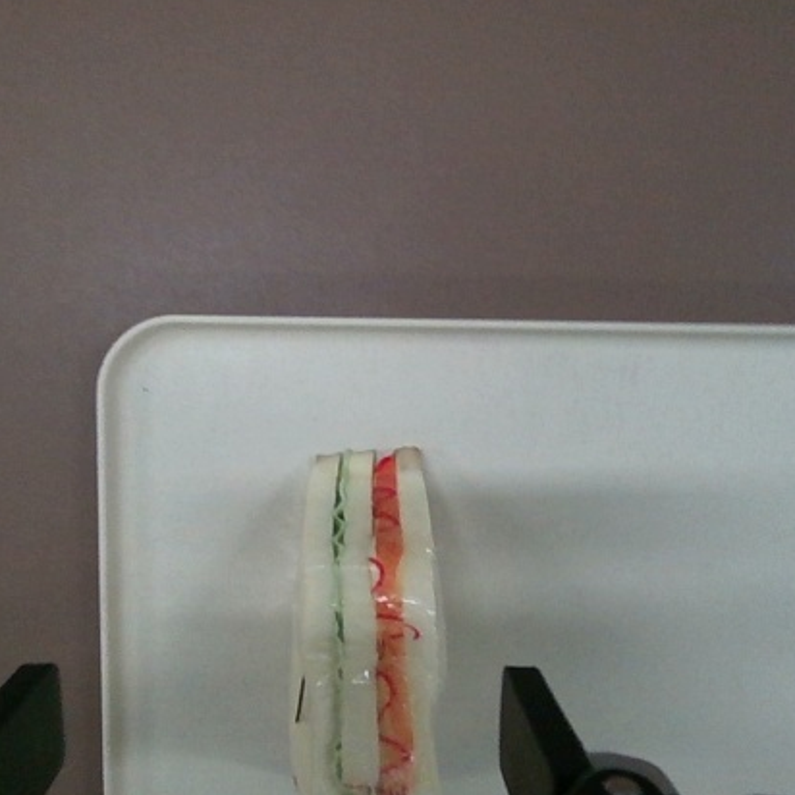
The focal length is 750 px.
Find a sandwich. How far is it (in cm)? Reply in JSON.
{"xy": [373, 641], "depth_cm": 26.7}
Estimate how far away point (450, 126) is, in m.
0.320
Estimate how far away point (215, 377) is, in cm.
32.8
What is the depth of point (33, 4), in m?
0.318
